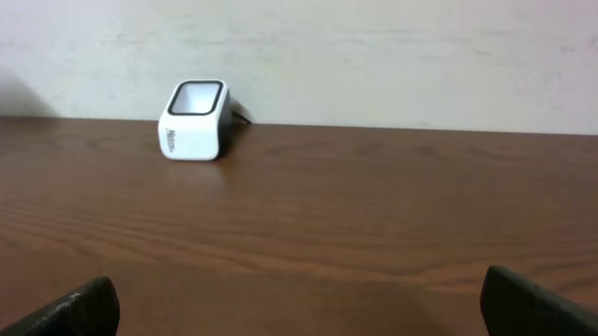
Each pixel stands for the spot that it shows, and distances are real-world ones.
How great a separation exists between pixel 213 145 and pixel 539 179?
42.2cm

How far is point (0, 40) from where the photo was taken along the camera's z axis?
62.7 cm

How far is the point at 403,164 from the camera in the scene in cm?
48.5

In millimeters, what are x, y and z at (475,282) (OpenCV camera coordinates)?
(151, 99, 305)

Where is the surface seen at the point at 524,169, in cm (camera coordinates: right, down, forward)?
(29.3, 0.2, 46.4)

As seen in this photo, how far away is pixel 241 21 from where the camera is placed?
0.545 meters

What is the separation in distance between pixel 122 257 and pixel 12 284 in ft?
0.313

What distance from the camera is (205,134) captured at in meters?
0.491

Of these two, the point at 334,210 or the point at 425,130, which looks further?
the point at 425,130

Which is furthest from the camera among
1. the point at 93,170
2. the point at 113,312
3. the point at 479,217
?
the point at 93,170

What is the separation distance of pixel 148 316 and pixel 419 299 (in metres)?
0.222

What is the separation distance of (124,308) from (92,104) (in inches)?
19.76

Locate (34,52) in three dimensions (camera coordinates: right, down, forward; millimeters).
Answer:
(-474, -208, 628)

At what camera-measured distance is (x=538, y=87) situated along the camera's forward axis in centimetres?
52.5

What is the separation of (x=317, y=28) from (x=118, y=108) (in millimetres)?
397

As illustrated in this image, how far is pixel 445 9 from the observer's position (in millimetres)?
494

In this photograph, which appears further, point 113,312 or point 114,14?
point 114,14

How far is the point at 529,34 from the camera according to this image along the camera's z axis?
19.42 inches

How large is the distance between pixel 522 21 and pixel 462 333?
0.430 m

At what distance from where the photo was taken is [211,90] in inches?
20.95

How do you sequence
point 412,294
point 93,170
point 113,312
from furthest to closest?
1. point 93,170
2. point 412,294
3. point 113,312

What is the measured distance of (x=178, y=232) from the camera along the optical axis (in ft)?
1.237

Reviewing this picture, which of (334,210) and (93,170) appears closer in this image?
(334,210)
